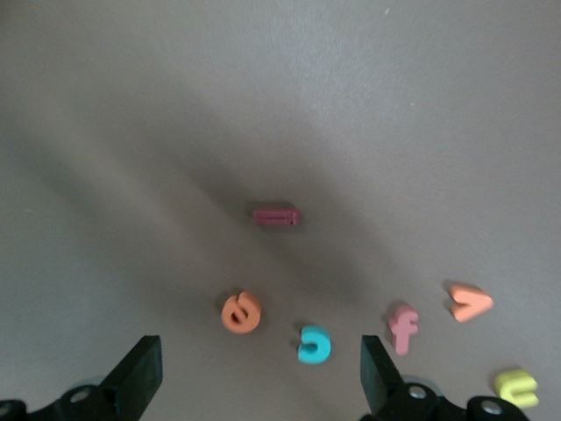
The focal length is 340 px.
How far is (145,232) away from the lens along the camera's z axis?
0.218 metres

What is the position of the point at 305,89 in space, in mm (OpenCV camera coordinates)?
(13, -70, 190)

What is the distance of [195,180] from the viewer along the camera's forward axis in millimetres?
207

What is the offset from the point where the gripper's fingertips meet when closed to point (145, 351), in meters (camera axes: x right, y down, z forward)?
(-0.044, -0.008, -0.031)

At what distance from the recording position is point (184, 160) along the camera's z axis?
0.204 m

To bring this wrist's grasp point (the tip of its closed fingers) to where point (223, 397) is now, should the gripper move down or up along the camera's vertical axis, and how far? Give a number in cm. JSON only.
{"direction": "down", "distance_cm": 7.5}

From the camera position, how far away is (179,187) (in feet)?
0.684

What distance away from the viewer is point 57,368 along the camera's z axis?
9.85 inches

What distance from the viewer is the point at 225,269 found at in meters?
0.223

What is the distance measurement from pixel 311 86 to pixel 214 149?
6.7 cm

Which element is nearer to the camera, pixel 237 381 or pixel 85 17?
pixel 85 17

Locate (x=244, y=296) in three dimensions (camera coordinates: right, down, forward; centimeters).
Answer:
(-2.6, 5.4, 22.4)

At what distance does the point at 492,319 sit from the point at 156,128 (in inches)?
9.82

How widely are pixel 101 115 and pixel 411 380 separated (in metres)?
0.271

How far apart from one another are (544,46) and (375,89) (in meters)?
0.091

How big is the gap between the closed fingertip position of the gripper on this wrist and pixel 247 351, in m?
0.085

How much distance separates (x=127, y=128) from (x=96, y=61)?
0.128 ft

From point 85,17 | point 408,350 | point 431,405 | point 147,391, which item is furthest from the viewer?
point 408,350

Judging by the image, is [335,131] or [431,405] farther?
[335,131]

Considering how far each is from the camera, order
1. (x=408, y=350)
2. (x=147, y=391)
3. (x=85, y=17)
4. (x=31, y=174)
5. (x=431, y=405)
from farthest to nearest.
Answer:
1. (x=408, y=350)
2. (x=31, y=174)
3. (x=85, y=17)
4. (x=147, y=391)
5. (x=431, y=405)

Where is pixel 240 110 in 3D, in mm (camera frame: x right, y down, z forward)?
(-24, -59, 195)

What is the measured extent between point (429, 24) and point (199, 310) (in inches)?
8.72

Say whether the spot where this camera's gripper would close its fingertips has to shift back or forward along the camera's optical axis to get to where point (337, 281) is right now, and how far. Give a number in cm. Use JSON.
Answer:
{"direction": "forward", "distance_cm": 5.9}

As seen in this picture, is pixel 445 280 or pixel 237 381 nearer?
pixel 445 280

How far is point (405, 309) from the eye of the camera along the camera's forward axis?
0.224 metres

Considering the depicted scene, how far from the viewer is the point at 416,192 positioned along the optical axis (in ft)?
0.672

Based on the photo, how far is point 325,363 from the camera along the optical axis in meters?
0.242
